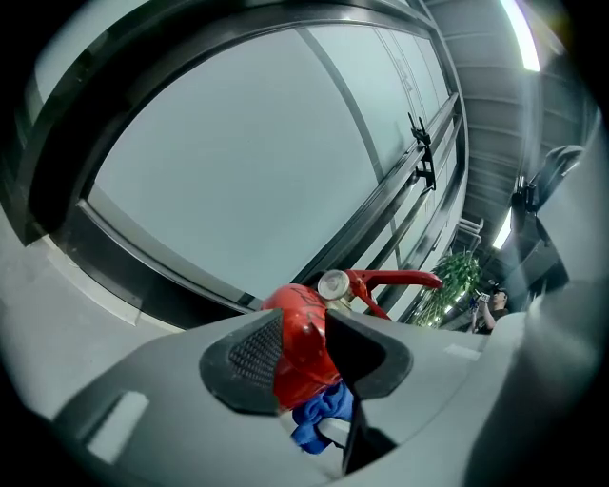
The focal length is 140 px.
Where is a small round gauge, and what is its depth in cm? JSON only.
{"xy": [333, 284], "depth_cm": 14.5}
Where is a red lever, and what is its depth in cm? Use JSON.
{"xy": [404, 279], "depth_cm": 12.0}
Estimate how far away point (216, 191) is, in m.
0.259
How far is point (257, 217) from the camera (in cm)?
32.6
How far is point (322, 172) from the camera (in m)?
0.357
